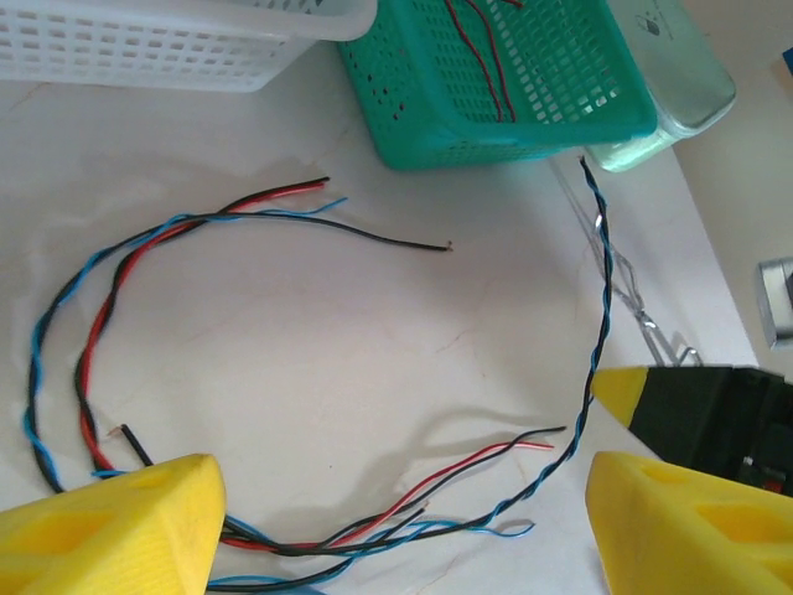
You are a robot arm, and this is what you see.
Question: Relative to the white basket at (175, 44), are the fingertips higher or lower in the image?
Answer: In the image, the fingertips appear lower than the white basket at (175, 44).

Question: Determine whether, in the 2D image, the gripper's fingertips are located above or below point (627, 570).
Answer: In the 2D image, the gripper's fingertips are above point (627, 570).

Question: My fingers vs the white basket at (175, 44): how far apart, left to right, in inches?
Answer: The TCP must translate sideways to align with the white basket at (175, 44), by 4.5 in left.

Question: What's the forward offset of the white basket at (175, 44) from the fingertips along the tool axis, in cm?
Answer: Depth-wise, along the approach, the white basket at (175, 44) lies in front of the fingers by 20.1 cm.

